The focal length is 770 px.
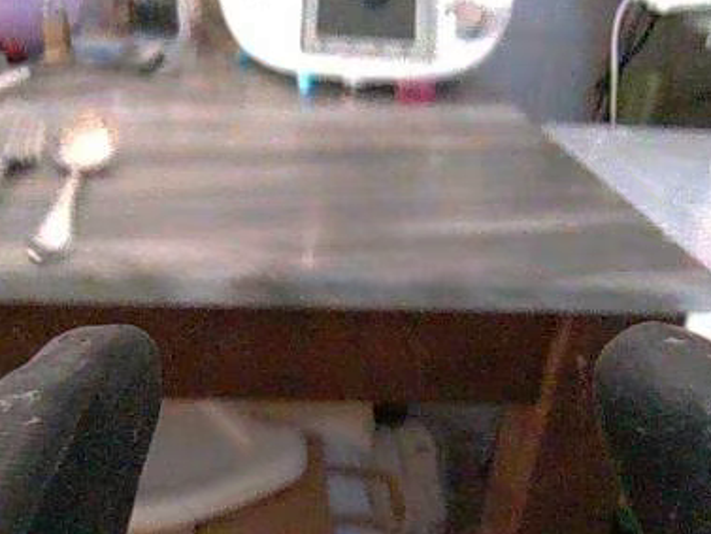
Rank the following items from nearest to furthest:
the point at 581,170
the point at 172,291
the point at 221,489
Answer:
the point at 172,291 < the point at 581,170 < the point at 221,489

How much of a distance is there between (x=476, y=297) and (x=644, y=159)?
11.98 inches

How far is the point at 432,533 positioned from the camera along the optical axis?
2.913 ft

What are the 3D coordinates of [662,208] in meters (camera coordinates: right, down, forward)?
(0.189, -0.035, 0.482)

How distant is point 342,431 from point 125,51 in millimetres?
494

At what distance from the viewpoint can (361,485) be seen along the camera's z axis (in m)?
0.874

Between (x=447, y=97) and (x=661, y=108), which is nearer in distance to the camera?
(x=447, y=97)

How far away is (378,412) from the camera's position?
102.3cm

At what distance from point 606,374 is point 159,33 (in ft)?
2.700

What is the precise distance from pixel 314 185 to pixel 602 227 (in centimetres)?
16.4

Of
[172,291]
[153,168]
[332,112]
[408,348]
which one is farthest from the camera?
[332,112]

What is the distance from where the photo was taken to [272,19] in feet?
2.258

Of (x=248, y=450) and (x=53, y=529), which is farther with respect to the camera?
(x=248, y=450)

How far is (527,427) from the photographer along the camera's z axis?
43.7 cm

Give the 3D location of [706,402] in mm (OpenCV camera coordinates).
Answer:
(35, 14, 76)

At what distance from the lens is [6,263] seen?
1.096 ft

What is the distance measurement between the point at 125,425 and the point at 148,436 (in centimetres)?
1.0

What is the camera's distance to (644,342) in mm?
92

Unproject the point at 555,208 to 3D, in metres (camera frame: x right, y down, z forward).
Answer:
(0.114, -0.033, 0.447)

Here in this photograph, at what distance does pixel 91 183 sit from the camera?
1.412ft

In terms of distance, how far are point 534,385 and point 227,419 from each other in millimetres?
549

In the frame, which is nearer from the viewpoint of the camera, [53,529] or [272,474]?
[53,529]

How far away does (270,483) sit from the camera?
2.738ft
